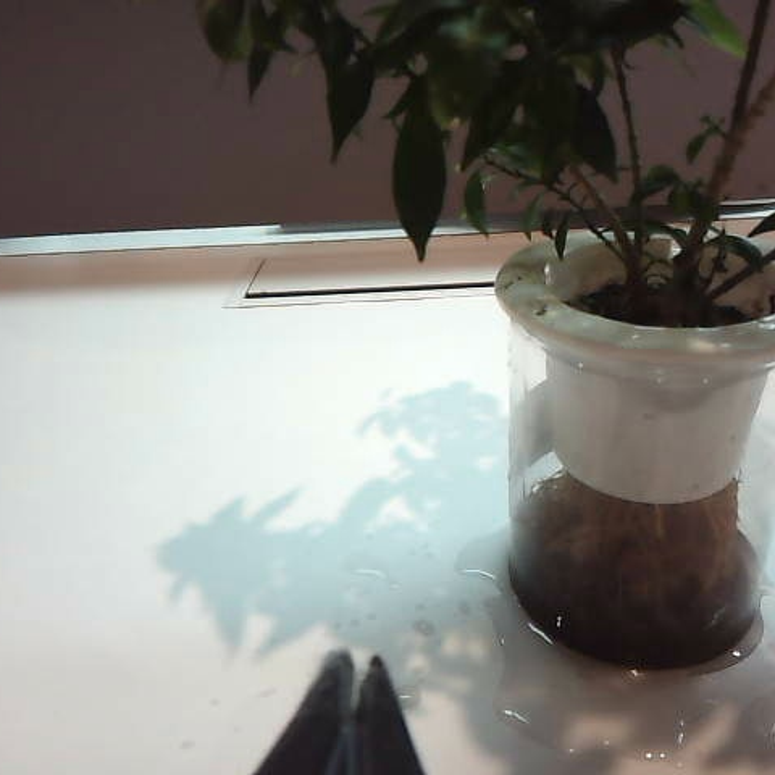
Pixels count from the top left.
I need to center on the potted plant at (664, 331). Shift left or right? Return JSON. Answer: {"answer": "right"}
